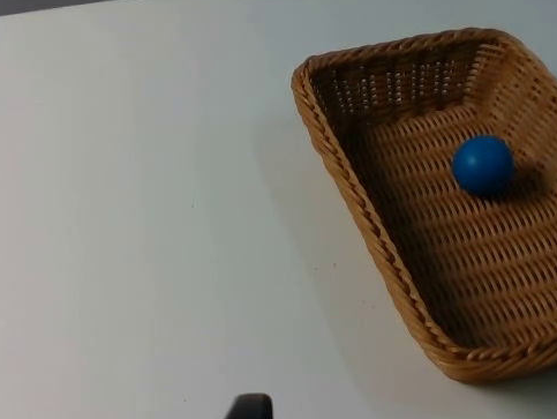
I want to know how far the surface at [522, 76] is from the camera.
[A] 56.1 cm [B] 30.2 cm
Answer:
[A] 56.1 cm
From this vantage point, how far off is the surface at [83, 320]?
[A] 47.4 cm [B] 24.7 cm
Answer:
[A] 47.4 cm
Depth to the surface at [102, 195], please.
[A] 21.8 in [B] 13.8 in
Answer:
[A] 21.8 in
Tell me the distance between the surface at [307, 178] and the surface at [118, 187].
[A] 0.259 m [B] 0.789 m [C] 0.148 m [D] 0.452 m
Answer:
[C] 0.148 m
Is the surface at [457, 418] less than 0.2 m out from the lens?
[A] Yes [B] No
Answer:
[B] No
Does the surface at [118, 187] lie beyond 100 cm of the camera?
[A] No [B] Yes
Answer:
[A] No
